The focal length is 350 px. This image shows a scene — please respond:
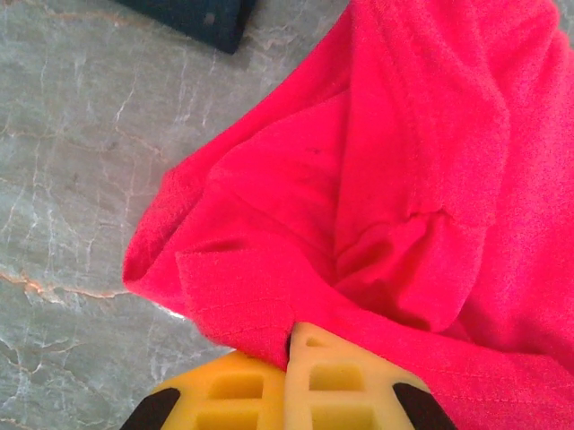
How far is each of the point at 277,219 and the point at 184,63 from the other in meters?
0.082

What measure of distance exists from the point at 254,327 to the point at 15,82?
0.543 feet

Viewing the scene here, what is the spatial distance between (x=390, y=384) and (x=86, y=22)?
18.3 centimetres

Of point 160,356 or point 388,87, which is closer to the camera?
point 388,87

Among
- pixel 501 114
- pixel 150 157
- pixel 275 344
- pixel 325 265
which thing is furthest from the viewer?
pixel 150 157

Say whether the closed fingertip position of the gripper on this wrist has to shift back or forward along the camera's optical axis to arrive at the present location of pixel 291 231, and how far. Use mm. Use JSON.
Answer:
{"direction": "forward", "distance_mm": 47}

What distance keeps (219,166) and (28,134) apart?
97 mm

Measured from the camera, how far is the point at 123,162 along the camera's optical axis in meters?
0.160

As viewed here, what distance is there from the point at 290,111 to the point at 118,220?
3.65 inches

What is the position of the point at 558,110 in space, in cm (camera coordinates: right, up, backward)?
(10.2, 3.9, -12.9)

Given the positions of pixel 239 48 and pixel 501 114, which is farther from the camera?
pixel 239 48

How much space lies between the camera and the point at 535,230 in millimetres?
131

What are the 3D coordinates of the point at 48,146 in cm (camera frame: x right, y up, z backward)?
(-10.8, 3.2, -16.1)

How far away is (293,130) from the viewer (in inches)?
5.42

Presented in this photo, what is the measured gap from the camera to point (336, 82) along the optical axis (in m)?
0.142

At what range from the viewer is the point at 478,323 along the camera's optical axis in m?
0.133

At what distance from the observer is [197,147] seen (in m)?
0.158

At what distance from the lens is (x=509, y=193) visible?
0.129m

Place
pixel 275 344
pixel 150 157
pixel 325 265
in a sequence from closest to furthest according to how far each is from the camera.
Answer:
pixel 275 344 < pixel 325 265 < pixel 150 157

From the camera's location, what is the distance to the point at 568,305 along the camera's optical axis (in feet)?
0.413

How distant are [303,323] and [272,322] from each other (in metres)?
0.015

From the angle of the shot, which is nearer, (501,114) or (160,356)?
(501,114)

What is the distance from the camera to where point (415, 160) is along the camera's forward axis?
120mm

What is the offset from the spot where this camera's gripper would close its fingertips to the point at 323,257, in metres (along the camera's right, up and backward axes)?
(0.015, 0.018, -0.046)

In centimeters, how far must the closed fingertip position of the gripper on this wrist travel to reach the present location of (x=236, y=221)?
5.7

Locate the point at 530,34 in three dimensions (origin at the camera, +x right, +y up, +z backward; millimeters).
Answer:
(90, 66, -128)

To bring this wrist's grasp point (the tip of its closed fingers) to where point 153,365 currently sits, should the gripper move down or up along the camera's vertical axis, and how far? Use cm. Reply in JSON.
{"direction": "down", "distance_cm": 3.8}
